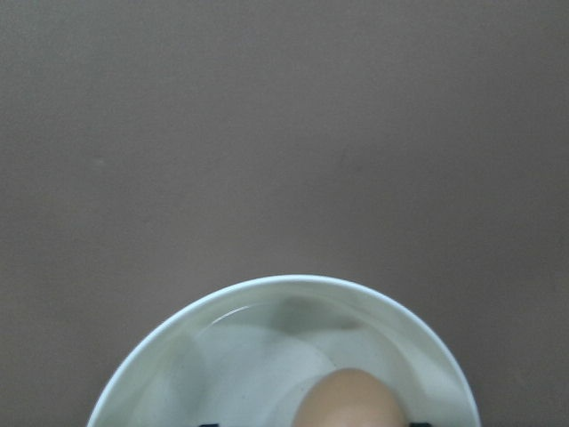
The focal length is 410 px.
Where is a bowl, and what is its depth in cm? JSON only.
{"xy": [236, 360], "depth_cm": 15.5}
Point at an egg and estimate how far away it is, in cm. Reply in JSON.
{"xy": [348, 398], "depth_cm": 14.0}
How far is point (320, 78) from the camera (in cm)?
16.3
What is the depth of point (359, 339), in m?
0.15
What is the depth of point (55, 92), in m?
0.15
